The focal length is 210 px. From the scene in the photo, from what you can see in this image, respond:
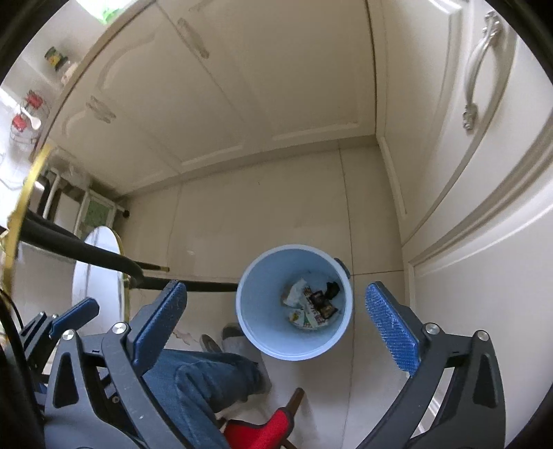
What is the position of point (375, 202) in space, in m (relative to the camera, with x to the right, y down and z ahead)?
(0.371, -0.073, 0.708)

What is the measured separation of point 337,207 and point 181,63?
0.698 m

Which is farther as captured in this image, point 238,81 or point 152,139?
point 152,139

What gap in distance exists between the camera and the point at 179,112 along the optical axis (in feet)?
1.971

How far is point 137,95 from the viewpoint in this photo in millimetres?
493

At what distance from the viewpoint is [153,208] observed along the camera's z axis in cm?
109.7

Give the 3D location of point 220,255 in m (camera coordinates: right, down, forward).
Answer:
(-0.218, 0.137, 0.851)

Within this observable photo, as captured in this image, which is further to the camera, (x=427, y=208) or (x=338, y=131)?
(x=338, y=131)

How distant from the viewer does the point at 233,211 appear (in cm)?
89.3

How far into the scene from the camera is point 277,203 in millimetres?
836

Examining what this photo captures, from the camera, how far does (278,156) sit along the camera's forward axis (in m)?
0.869

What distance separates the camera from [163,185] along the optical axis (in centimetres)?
106.8

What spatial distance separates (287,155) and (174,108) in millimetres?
488

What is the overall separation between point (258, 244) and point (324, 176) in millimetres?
370

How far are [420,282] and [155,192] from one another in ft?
4.353

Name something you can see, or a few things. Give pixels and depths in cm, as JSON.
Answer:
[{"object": "bin", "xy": [255, 304], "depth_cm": 52.5}]

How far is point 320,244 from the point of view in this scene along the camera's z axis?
73.3 centimetres

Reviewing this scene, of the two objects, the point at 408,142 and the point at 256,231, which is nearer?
the point at 408,142
